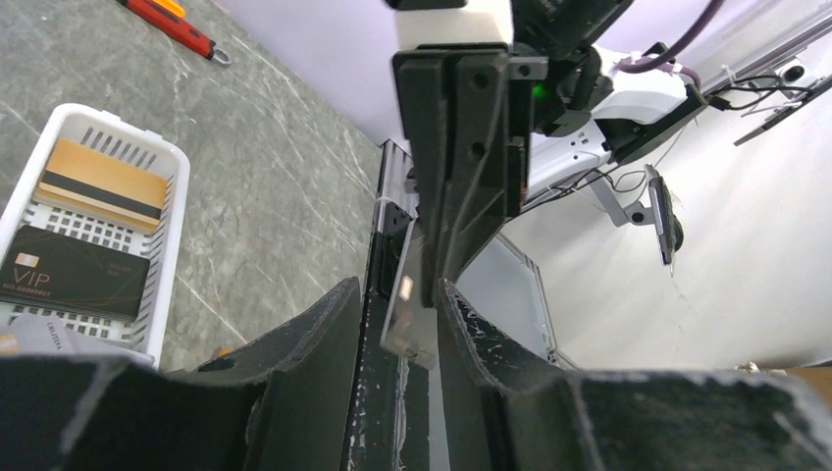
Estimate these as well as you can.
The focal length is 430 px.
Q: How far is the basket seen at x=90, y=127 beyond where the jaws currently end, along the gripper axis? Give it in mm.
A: 217 millimetres
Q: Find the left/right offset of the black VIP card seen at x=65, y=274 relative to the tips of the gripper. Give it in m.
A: 0.249 metres left
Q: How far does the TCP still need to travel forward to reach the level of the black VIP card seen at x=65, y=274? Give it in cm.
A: 8.9 centimetres
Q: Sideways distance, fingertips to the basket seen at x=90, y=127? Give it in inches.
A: 10.8 inches left
